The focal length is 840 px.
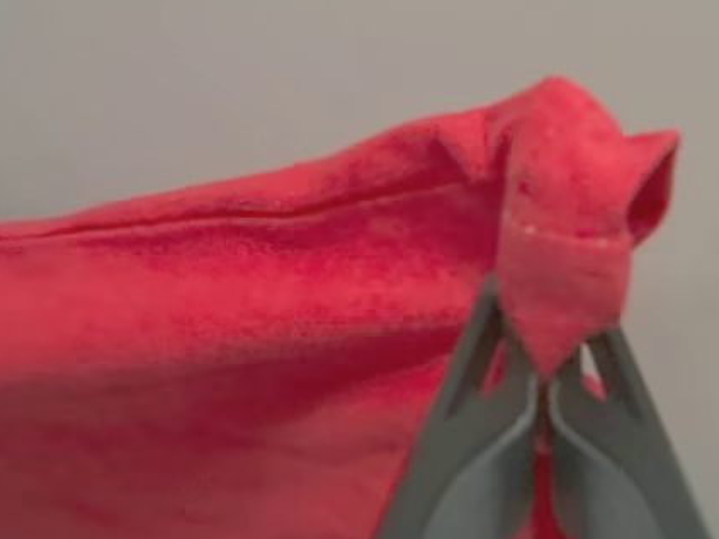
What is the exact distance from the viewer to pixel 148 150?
12.33 inches

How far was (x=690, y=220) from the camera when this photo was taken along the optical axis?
246 millimetres

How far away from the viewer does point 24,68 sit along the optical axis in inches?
12.35

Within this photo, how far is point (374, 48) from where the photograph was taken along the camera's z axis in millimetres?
255

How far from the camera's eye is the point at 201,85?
0.288 m

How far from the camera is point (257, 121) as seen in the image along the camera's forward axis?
28.8cm

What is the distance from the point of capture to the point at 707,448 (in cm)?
29.3
